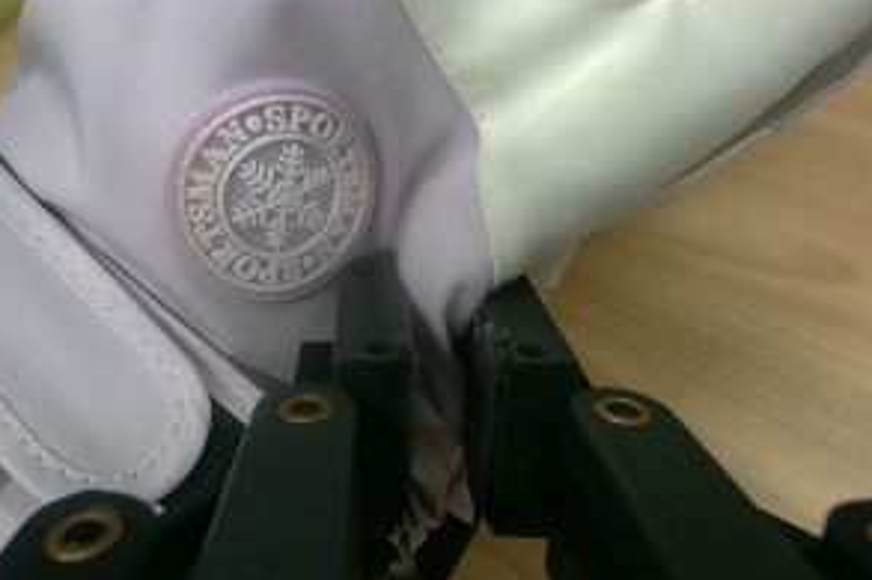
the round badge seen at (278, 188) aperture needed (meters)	0.026
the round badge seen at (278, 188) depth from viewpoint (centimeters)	8.5
